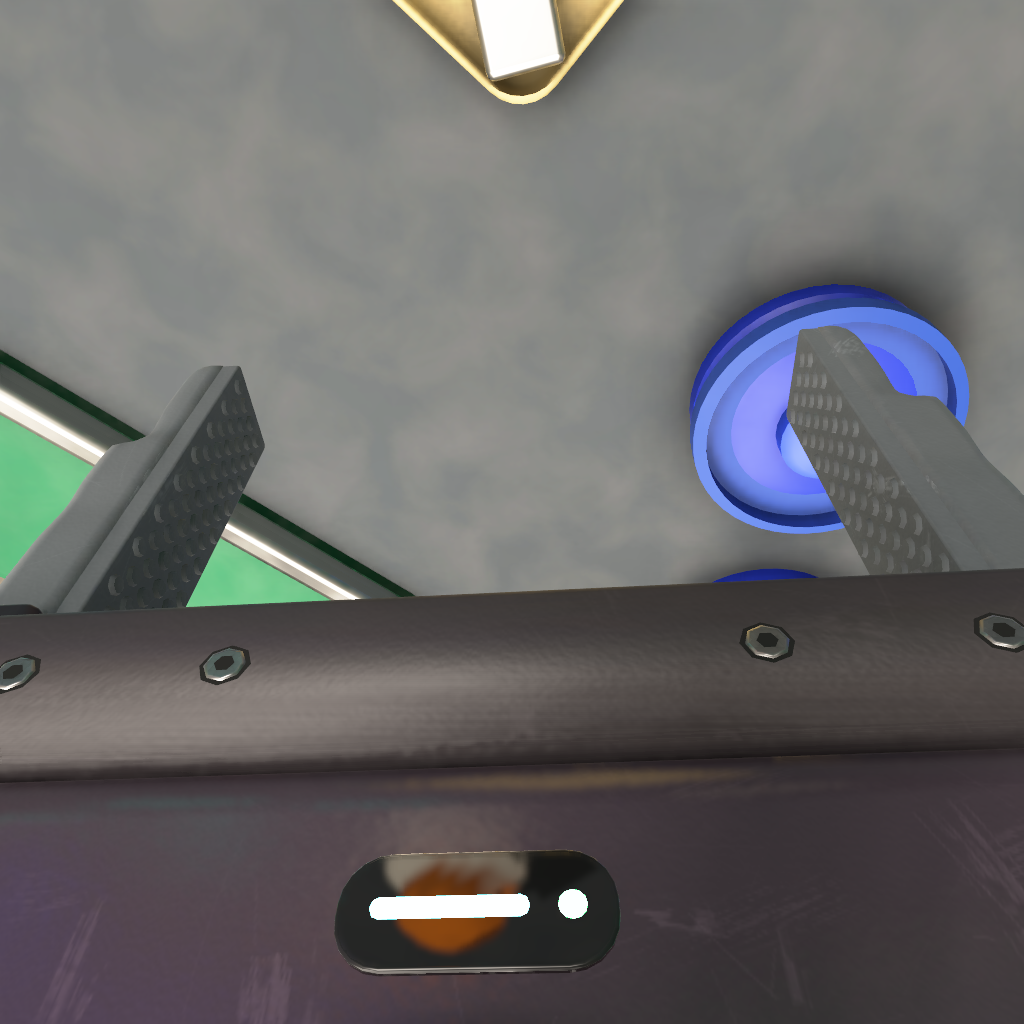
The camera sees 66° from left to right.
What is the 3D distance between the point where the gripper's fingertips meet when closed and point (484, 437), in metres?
0.257

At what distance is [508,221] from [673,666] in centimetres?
31.3

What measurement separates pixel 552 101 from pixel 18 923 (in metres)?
0.331

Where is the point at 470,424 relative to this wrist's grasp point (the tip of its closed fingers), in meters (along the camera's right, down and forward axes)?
(-0.023, -0.021, 0.251)

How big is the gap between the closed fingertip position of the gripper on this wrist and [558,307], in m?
0.223

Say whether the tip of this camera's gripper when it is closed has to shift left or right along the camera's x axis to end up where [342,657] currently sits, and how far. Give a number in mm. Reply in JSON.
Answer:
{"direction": "left", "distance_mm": 17}

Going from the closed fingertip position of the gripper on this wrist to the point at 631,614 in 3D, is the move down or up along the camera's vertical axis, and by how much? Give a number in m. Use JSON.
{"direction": "down", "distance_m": 0.035}

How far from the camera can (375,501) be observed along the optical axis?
0.447m

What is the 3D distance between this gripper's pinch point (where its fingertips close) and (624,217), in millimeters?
216

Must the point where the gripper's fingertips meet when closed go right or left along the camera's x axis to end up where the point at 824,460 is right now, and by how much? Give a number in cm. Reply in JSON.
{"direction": "right", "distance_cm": 5.5}

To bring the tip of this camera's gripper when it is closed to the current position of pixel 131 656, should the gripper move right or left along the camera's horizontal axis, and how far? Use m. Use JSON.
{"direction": "left", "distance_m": 0.038}

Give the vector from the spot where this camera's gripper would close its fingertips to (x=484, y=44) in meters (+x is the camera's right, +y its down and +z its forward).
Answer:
(-0.011, -0.146, 0.124)

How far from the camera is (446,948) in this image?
1.99 inches

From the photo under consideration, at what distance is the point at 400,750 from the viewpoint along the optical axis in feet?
0.212

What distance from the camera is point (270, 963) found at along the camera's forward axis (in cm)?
5.1

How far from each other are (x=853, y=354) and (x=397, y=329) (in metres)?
0.274

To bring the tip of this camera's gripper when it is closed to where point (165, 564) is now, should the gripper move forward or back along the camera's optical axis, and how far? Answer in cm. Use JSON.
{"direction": "back", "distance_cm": 3.9}

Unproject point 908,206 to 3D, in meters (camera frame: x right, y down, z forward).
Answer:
(0.172, -0.132, 0.339)

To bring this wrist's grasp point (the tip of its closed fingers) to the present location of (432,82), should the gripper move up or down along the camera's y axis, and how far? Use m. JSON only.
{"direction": "up", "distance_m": 0.147}

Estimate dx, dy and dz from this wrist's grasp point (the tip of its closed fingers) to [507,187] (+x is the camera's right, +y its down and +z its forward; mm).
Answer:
(-3, -115, 177)
